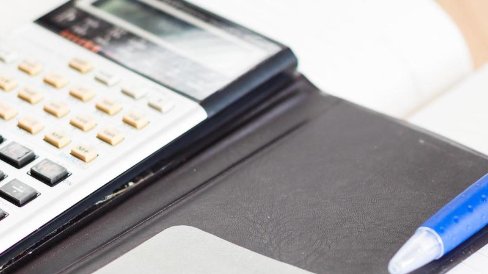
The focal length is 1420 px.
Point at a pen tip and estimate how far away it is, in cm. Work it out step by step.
Position in the image: (416, 252)
Edges: (389, 272), (438, 235)
Apparent span = √((438 − 389)² + (272 − 235)²) = 61 px
True span ≈ 1.7 cm
Distance from the camera = focal length × true span ÷ apparent span = 1420 × 1.7 ÷ 61 = 39.6 cm
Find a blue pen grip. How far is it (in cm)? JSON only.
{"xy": [481, 203], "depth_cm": 42.0}
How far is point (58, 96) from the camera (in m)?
0.463
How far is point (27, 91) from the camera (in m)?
0.462
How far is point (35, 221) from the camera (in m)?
0.414
